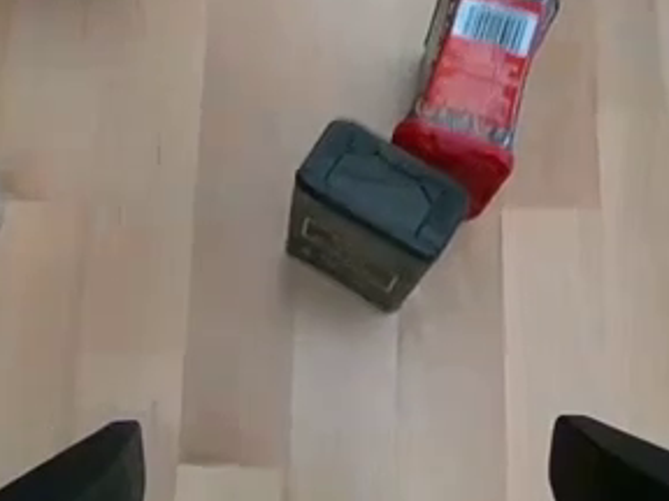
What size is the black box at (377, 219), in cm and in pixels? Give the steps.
Physical span: about 5.6 cm
Edges: (299, 174), (437, 255)
Span in pixels = sqrt((437 - 299)^2 + (255 - 174)^2) = 160 px
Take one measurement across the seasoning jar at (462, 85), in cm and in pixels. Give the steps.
Physical span: about 3.9 cm
Edges: (421, 72), (518, 104)
Span in pixels = sqrt((518 - 421)^2 + (104 - 72)^2) = 102 px
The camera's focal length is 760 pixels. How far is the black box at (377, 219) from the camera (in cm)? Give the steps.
Distance = focal length * physical span / span in pixels = 760 * 5.6 / 160 = 26.6 cm
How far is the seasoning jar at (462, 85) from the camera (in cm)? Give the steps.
Distance = focal length * physical span / span in pixels = 760 * 3.9 / 102 = 29.1 cm
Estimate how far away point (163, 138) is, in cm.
35.3
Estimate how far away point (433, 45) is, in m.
0.315
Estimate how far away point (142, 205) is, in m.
0.345
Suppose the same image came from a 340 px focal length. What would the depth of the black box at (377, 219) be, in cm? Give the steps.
Distance = focal length * physical span / span in pixels = 340 * 5.6 / 160 = 11.9 cm
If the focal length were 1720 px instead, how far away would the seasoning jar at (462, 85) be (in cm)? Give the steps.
Distance = focal length * physical span / span in pixels = 1720 * 3.9 / 102 = 65.8 cm
